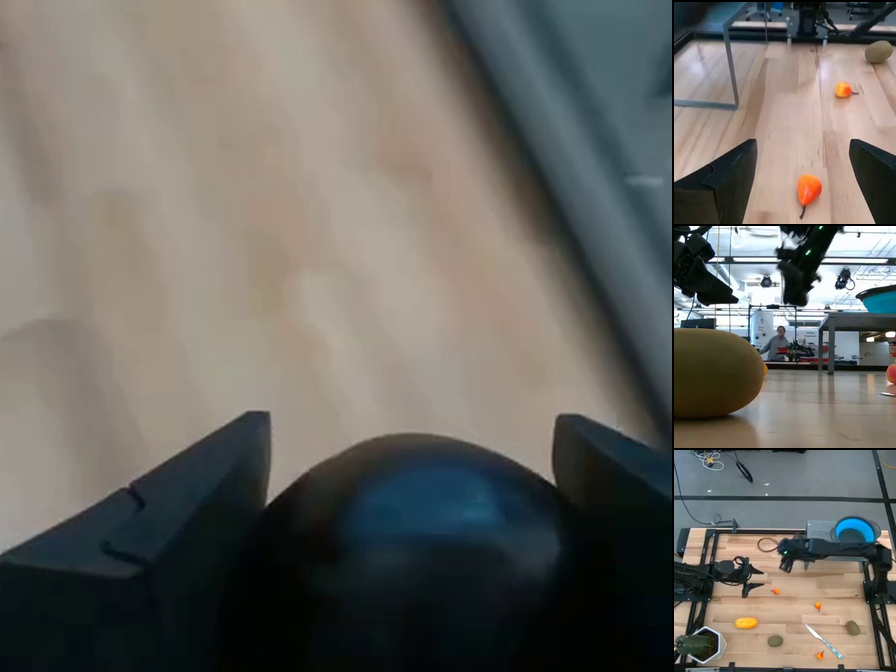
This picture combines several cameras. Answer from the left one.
- What depth does the camera see the black ball at 414,528 at in centimeters? Roughly is fine. Leave out the unit.
= 8
